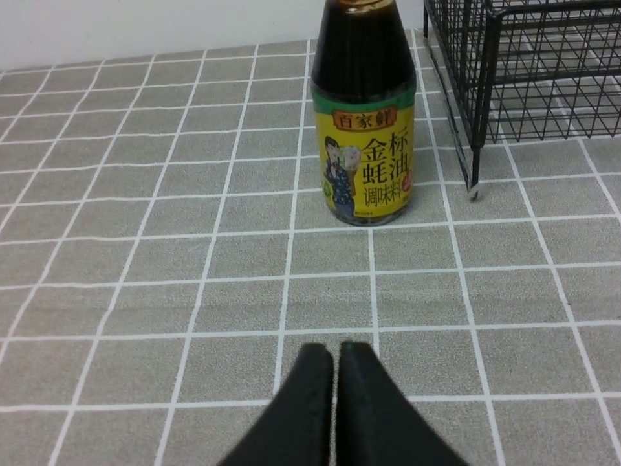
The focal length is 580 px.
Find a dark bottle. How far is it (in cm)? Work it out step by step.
Pixel: (365, 129)
Edge pixels: (315, 112), (414, 112)
Span in pixels = 414 - 315 = 99 px
Real span ~ 5.5 cm
Distance from the camera = focal length * real span / span in pixels = 580 * 5.5 / 99 = 32.2 cm
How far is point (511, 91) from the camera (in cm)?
47.5
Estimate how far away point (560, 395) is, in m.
0.27
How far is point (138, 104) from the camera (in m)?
0.51
